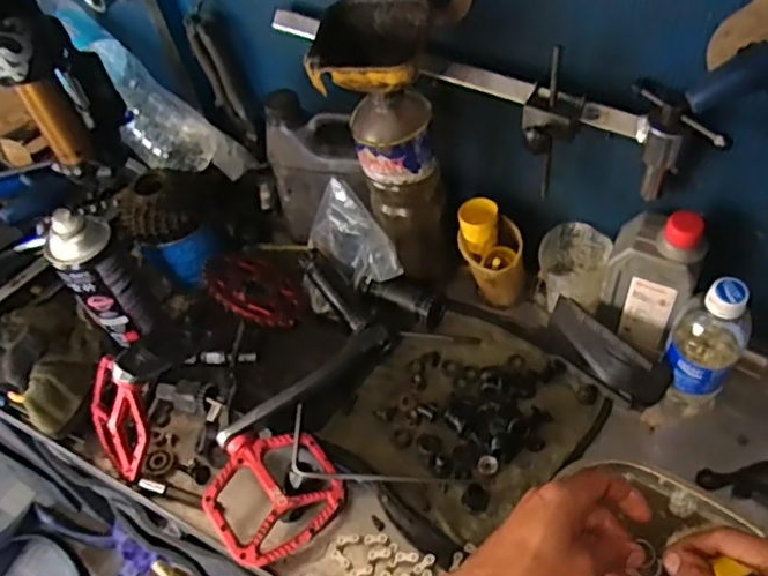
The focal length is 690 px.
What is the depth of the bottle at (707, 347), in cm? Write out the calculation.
Endpoints: (743, 281), (665, 411)
True size ≈ 14.0 cm
Size in the image = √((743 - 665)² + (411 - 281)²) = 152 px
Distance from the camera = focal length × true size / size in the image = 690 × 14.0 / 152 = 63.6 cm
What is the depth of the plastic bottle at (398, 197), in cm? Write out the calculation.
Endpoints: (402, 89), (431, 284)
True size ≈ 19.5 cm
Size in the image = √((431 - 402)² + (284 - 89)²) = 197 px
Distance from the camera = focal length × true size / size in the image = 690 × 19.5 / 197 = 68.3 cm
